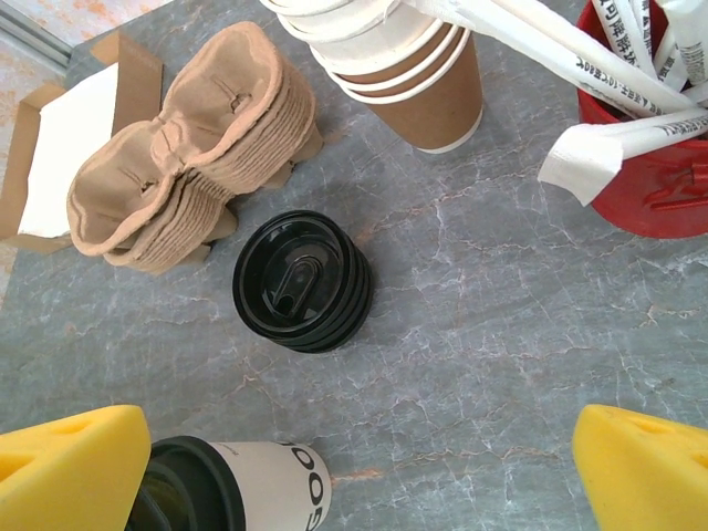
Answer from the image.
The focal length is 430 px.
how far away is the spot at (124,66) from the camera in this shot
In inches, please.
18.6
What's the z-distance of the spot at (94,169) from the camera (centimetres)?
35.9
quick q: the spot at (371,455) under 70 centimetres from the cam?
yes
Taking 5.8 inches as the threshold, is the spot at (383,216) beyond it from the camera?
yes
